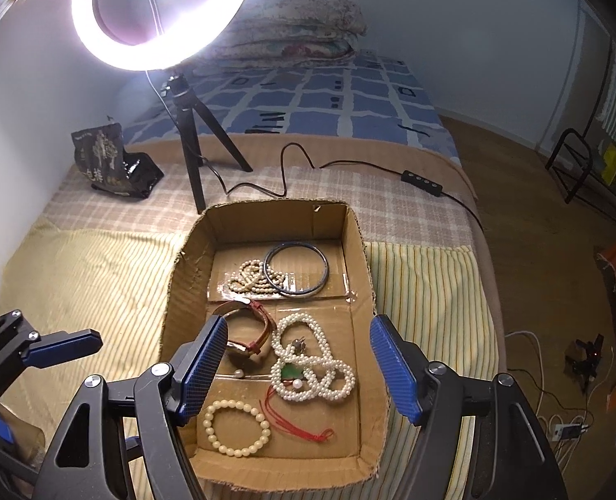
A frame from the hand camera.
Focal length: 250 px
- How far away from the viewer does point [212, 330] sit? Measure in m.
- 0.100 metres
- What is the distance between point [387, 376] and point [257, 303], measured point to point? Measure in m.
- 0.168 metres
- Which has more distance from the camera: point [454, 337] or point [387, 376]?
- point [454, 337]
- Quick one: depth of point [153, 248]? Measure in m.
- 0.303 metres
- From point [414, 52], how far is point [454, 337]? Measure in m.
- 1.470 metres
